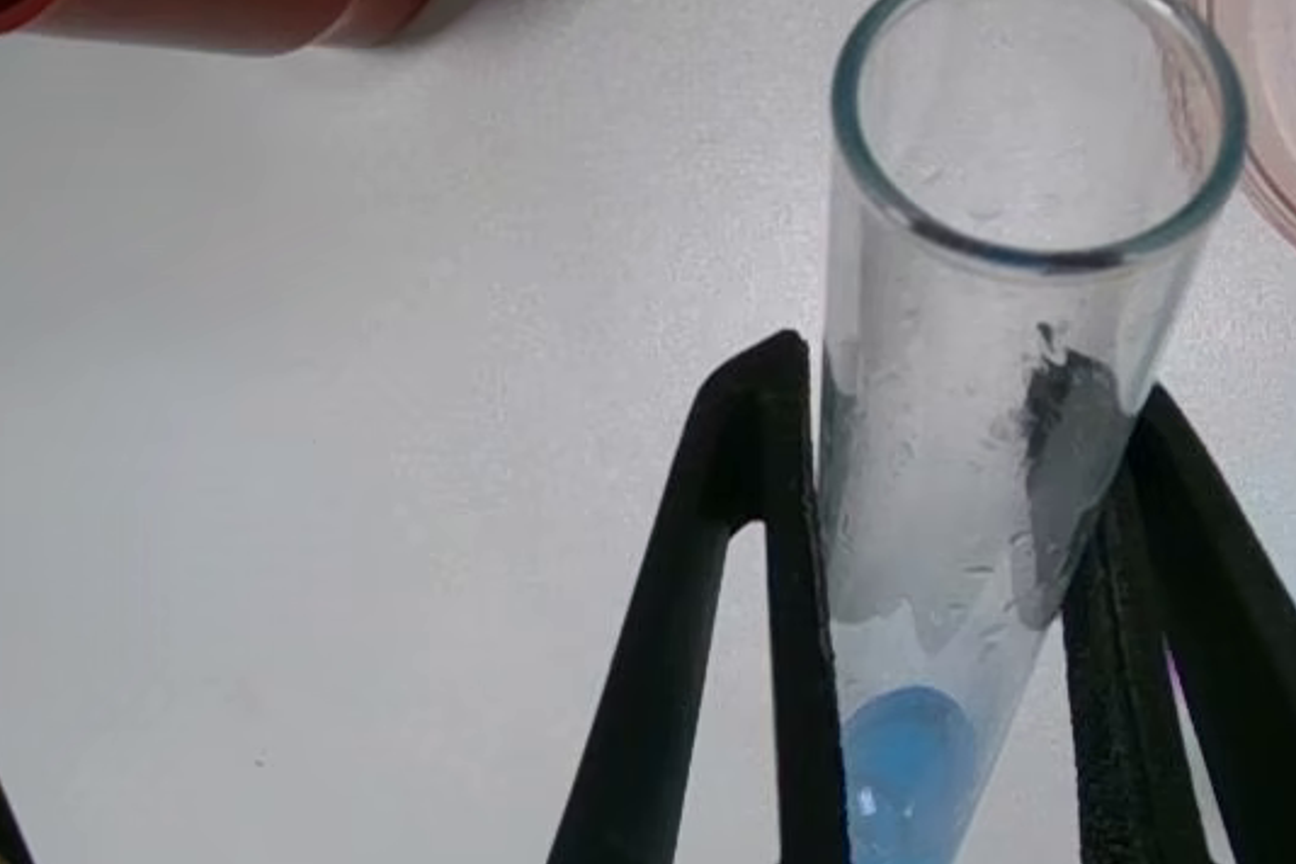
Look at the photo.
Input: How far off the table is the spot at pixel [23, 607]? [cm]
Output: 0.0 centimeters.
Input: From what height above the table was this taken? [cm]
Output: 25.9 centimeters.
